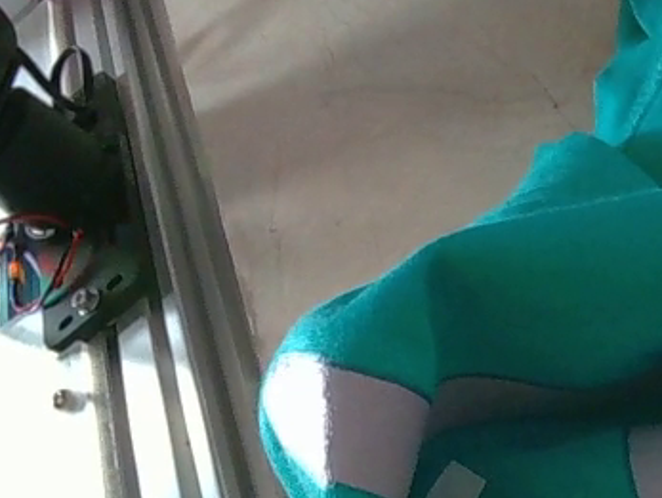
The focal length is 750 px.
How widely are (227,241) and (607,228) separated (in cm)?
27.0

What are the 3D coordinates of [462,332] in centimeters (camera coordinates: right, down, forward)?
(1.7, 1.1, 9.6)

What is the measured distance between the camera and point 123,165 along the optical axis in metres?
0.427

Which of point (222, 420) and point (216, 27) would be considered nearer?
point (222, 420)

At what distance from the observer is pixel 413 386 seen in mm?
80

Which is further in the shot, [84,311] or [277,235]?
[84,311]

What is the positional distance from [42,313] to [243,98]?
15.6 centimetres

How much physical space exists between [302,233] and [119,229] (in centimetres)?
12.3

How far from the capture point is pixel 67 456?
0.346 meters

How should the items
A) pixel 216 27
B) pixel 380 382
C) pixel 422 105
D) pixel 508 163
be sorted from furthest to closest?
pixel 216 27
pixel 422 105
pixel 508 163
pixel 380 382

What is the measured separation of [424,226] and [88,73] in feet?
1.022

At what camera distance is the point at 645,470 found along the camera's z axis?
0.102 metres

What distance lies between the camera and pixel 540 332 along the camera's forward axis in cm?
9.8

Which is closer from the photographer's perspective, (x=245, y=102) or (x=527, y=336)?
(x=527, y=336)

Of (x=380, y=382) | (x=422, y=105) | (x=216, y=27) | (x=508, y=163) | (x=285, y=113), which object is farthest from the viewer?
(x=216, y=27)

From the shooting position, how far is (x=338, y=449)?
7.4cm

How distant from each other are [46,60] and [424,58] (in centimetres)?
36.9

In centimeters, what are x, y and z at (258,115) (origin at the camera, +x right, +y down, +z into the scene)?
(-3.6, -6.7, 38.5)

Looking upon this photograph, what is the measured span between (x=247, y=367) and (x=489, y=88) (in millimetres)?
149

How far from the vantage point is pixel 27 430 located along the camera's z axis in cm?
37.6

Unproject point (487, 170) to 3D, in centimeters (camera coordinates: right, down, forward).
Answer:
(5.9, -2.9, 27.8)

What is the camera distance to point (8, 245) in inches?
17.23

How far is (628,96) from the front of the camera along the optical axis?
19.6cm
